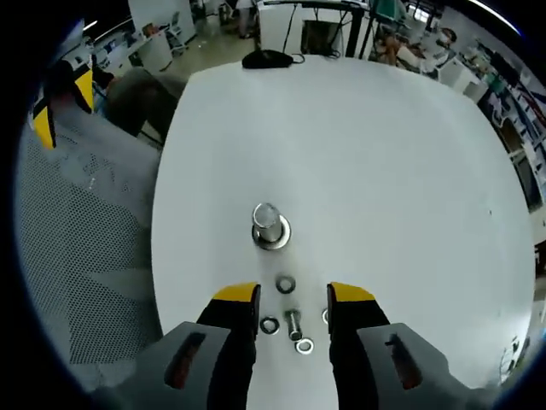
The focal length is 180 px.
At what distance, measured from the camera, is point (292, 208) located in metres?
0.192

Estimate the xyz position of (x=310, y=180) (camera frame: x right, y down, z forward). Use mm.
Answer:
(28, -29, 205)

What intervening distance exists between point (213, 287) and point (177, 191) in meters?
0.125

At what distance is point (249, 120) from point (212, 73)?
22.4 cm

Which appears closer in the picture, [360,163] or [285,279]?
[285,279]

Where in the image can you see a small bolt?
(294, 323)

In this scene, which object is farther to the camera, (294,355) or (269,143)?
(269,143)

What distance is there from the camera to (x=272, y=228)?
12.4 centimetres

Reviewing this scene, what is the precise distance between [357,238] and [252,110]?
235 millimetres

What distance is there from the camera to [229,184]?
202mm

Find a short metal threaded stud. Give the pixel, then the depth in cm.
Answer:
(270,226), 11.8 cm

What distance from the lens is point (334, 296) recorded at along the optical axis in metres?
0.084

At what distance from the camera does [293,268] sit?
0.557 feet

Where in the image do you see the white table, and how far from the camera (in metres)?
(367, 162), 0.217 metres

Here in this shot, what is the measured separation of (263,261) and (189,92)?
0.360m

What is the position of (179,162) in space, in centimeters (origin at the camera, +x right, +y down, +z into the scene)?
(-14.9, -6.0, 21.5)

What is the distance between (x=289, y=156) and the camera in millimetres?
217

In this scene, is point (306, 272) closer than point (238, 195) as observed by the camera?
Yes

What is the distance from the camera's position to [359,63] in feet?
1.121

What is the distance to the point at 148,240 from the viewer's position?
0.620 ft

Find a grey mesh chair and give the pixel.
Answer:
[77,256]
